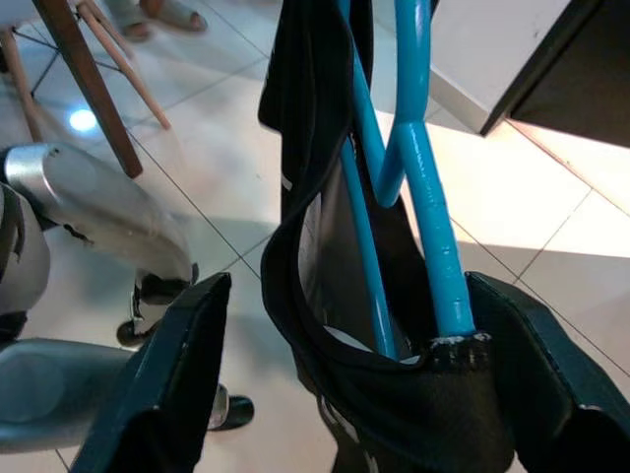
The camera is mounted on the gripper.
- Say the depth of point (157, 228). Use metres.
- 0.485 metres
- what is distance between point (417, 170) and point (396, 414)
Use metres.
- 0.053 metres
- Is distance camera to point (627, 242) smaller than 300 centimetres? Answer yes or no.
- yes
